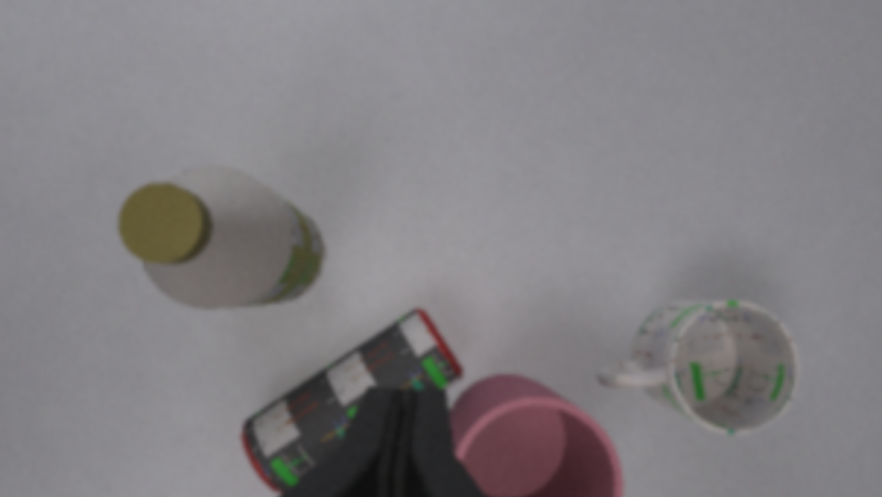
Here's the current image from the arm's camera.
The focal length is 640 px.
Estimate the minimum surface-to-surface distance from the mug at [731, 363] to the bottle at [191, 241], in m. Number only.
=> 0.19
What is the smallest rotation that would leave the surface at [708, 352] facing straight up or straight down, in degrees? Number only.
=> 0
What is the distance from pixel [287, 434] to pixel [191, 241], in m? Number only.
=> 0.18
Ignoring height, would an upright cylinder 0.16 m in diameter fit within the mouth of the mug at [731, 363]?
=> no
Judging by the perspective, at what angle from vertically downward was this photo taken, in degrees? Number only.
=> 5
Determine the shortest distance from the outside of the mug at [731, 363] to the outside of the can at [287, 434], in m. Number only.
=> 0.08
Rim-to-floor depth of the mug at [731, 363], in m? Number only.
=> 0.07
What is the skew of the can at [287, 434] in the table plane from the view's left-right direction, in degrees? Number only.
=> 33
